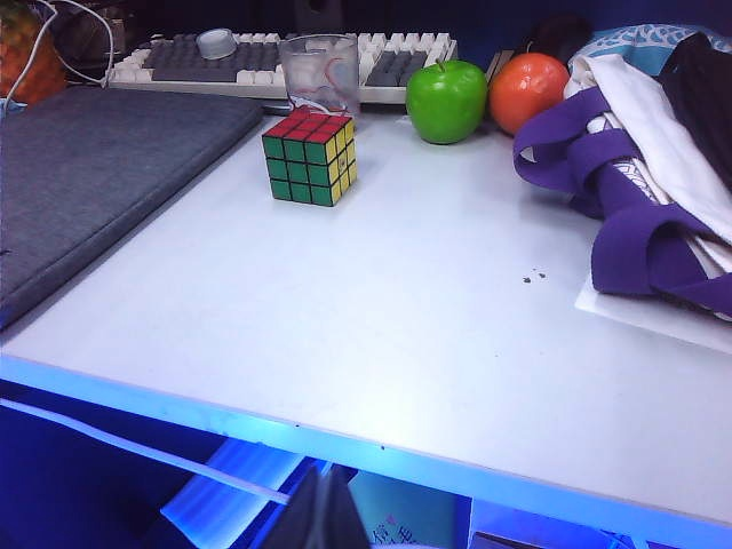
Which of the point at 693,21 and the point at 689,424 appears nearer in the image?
the point at 689,424

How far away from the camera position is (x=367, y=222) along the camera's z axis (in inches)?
16.26

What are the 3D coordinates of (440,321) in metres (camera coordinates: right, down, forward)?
(0.041, 0.030, 0.314)

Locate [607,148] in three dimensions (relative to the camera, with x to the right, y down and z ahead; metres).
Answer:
(0.158, -0.084, 0.352)

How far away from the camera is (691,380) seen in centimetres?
27.0

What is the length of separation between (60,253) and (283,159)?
0.175 m

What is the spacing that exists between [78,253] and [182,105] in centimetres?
28.5

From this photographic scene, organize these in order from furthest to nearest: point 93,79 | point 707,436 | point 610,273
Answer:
point 93,79
point 610,273
point 707,436

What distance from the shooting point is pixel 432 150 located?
1.702 ft

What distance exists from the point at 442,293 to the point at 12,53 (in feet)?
1.994

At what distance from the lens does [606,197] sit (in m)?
0.342

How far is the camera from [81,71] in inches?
27.72

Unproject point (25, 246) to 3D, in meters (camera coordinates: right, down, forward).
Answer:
(-0.242, -0.018, 0.364)

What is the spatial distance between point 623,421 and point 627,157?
0.597ft

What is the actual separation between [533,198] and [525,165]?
0.137ft

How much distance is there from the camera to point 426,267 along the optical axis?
0.361 m

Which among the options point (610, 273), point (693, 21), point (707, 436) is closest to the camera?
point (707, 436)

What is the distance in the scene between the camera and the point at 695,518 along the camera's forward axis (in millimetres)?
213

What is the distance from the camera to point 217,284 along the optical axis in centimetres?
35.6

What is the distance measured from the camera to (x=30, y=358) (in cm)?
30.4

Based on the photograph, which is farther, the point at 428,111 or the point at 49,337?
the point at 428,111

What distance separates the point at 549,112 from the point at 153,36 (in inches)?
24.18

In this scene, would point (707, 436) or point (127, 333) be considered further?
point (127, 333)
